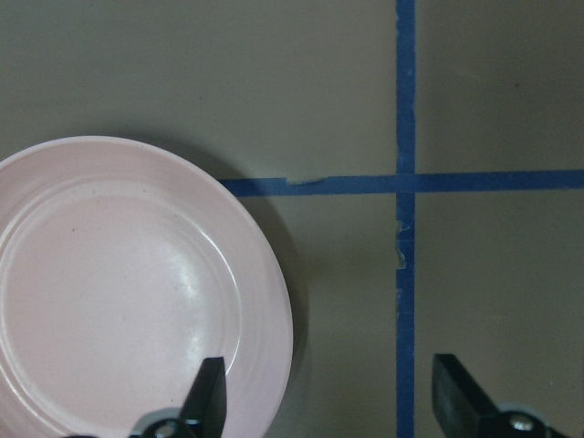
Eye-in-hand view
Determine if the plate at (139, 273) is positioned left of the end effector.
yep
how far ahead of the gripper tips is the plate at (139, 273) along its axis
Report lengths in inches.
Something like 3.2in.
